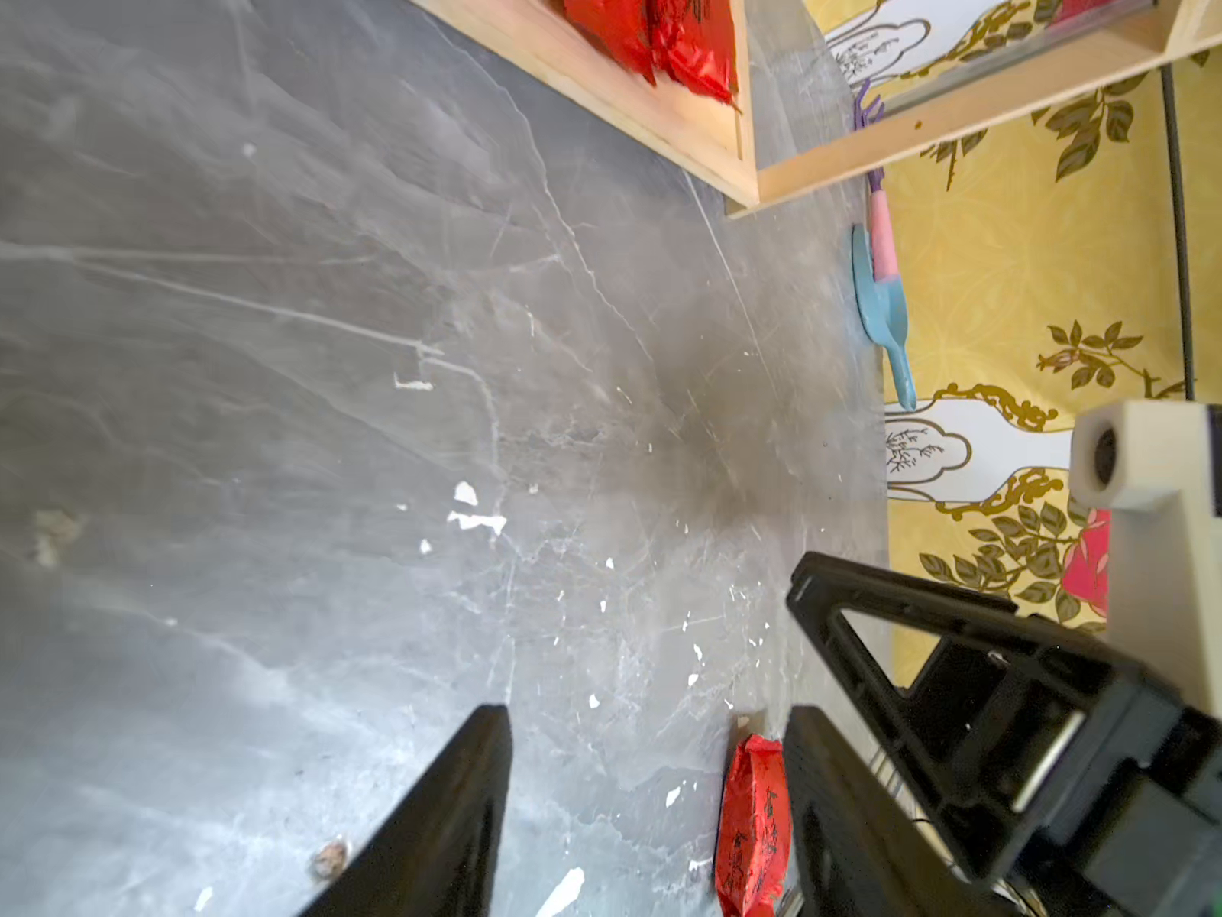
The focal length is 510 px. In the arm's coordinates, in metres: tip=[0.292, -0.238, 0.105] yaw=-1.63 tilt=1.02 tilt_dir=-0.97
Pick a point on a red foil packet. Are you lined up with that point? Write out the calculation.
Red foil packet: pixel (693, 36)
Where the gripper would land if it went straight down: (379, 640)
Error right in the image ≈ 0.104 m
Error up in the image ≈ 0.230 m
Image right, in the arm's axes = (cos(yaw), sin(yaw)) = (cos(-1.63), sin(-1.63)) = (-0.059, -0.998)
Image up, in the arm's axes = (-sin(yaw), cos(yaw)) = (0.998, -0.059)
Move = error right * image right + error up * image up = 0.104 * (-0.059, -0.998) + 0.230 * (0.998, -0.059) = (0.223, -0.117) m
Goal = tip + move = (0.292, -0.238) + (0.223, -0.117) = (0.515, -0.355) m
Length of the move = sqrt(0.223^2 + (-0.117)^2) = 0.252 m
Lined up (within 0.02 m)? 0.252 >= 0.02, so no
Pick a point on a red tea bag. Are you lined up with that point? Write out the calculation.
Red tea bag: pixel (622, 30)
Where the gripper would land if it went straight down: (379, 640)
Error right in the image ≈ 0.069 m
Error up in the image ≈ 0.214 m
Image right, in the arm's axes = (cos(yaw), sin(yaw)) = (cos(-1.63), sin(-1.63)) = (-0.059, -0.998)
Image up, in the arm's axes = (-sin(yaw), cos(yaw)) = (0.998, -0.059)
Move = error right * image right + error up * image up = 0.069 * (-0.059, -0.998) + 0.214 * (0.998, -0.059) = (0.210, -0.081) m
Goal = tip + move = (0.292, -0.238) + (0.210, -0.081) = (0.502, -0.319) m
Length of the move = sqrt(0.210^2 + (-0.081)^2) = 0.225 m
Lined up (within 0.02 m)? 0.225 >= 0.02, so no
